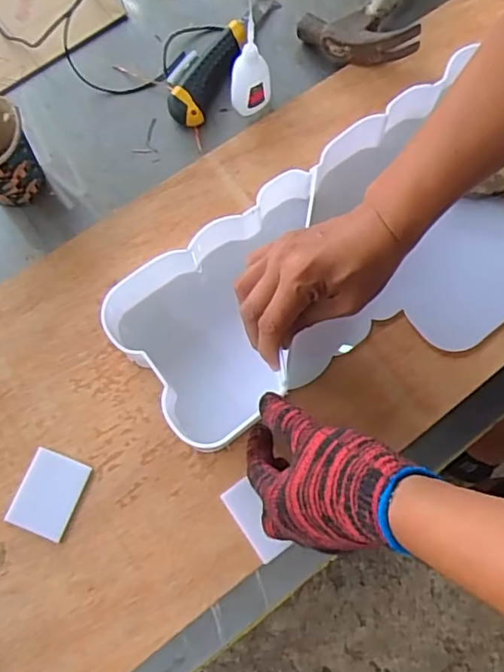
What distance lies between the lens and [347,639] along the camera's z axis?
3.806ft

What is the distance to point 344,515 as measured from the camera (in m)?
0.368

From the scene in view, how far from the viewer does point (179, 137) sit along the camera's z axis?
1.938 ft

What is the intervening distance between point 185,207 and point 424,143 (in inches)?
9.80

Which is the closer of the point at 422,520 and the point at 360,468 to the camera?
the point at 422,520

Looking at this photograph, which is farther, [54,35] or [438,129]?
[54,35]

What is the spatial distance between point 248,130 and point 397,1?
22.4 centimetres

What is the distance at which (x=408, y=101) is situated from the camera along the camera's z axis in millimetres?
535

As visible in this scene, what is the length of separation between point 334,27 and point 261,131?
138 millimetres

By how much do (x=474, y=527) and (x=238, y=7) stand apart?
0.581 m

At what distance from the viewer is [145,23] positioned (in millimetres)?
620

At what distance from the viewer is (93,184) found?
0.578 metres

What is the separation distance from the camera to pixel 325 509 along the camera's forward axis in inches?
14.73

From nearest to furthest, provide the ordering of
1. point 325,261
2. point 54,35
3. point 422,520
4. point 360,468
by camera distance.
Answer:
point 422,520, point 360,468, point 325,261, point 54,35

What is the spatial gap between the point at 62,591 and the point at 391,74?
1.893 ft

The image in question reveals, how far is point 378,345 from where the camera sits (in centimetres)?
52.0

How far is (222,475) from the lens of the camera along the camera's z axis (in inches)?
19.38

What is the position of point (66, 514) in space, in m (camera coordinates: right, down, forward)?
(-0.153, 0.146, 0.487)

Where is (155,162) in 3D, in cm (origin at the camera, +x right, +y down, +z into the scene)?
(-10.0, -18.0, 58.5)

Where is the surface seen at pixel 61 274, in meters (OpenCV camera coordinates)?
(-0.179, -0.059, 0.539)

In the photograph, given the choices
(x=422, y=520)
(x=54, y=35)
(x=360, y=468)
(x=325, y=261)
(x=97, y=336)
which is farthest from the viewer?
(x=54, y=35)

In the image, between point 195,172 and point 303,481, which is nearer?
point 303,481

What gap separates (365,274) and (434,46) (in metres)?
0.344
